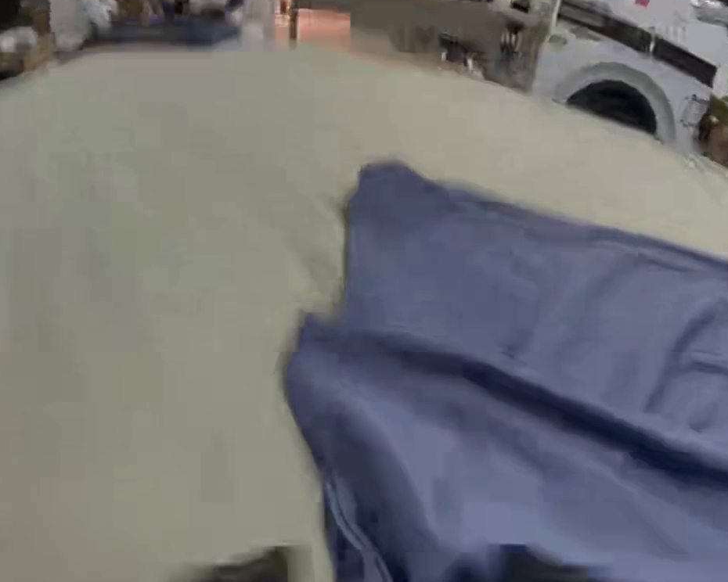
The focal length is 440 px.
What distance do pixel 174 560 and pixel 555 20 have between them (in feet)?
4.94

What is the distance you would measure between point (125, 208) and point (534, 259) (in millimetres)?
300

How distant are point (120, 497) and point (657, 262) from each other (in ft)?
1.40

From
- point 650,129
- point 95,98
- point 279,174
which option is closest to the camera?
point 279,174

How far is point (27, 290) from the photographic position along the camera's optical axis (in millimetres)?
224

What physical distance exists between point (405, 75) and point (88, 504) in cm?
83.7

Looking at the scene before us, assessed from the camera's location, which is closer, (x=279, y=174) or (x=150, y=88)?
(x=279, y=174)

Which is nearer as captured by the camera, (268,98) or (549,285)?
(549,285)

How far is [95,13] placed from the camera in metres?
2.61

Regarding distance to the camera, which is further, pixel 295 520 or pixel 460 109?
pixel 460 109

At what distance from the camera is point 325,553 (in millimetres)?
142

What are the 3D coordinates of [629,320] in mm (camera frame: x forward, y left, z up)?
(274, -184, -16)

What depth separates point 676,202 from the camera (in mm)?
524

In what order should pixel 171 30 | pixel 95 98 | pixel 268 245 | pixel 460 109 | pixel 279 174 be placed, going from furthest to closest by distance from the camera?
pixel 171 30 > pixel 460 109 > pixel 95 98 > pixel 279 174 > pixel 268 245

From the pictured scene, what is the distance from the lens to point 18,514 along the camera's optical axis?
0.13m

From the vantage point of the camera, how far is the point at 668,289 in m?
0.31

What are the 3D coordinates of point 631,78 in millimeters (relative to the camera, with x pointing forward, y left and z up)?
(1160, -824, 706)

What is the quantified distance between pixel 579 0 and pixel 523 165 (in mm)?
1062

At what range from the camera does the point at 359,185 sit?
14.12 inches

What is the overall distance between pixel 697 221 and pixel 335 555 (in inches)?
23.83

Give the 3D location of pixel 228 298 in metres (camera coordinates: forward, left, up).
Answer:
(0.239, 0.074, -0.003)

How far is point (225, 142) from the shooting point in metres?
0.41

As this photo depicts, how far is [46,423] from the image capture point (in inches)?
6.43
